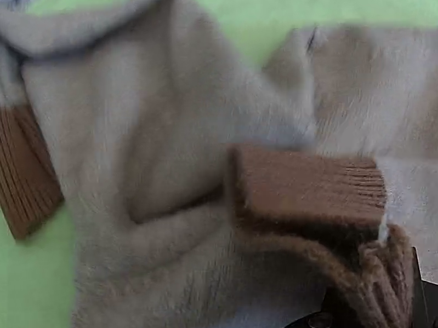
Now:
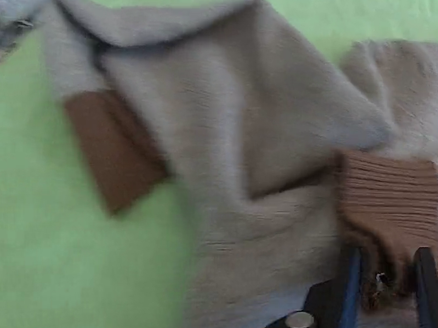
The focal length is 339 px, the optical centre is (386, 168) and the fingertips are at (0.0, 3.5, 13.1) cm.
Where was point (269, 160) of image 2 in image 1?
[166, 173]
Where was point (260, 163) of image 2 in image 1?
[156, 178]
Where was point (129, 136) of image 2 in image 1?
[37, 154]
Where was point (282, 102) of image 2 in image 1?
[188, 104]
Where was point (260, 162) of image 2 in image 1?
[157, 177]
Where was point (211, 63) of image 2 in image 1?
[119, 66]
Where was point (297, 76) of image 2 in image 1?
[205, 73]
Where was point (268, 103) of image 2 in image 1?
[178, 106]
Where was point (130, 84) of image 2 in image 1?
[39, 96]
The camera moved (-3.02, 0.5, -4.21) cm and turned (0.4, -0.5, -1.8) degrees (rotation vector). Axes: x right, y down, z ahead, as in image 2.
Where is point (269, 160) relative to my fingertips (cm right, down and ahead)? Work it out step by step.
Same point in image 1: (166, 173)
Lens distortion: too large to triangulate
Estimated depth ≈ 14.7 cm
Right of the camera ≈ -5.3 cm
Down from the camera ≈ -0.4 cm
From the fingertips = (right, down, depth) - fingertips = (-5.3, -0.4, 14.7) - (0.0, 3.5, 13.1) = (-5.3, -3.9, 1.6) cm
Between the fingers? no
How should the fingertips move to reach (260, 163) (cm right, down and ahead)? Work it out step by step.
Same point in image 1: (156, 178)
Lens distortion: too large to triangulate
Estimated depth ≈ 14.5 cm
Right of the camera ≈ -5.7 cm
Down from the camera ≈ -0.2 cm
From the fingertips = (right, down, depth) - fingertips = (-5.7, -0.2, 14.5) - (0.0, 3.5, 13.1) = (-5.7, -3.7, 1.4) cm
Between the fingers? no
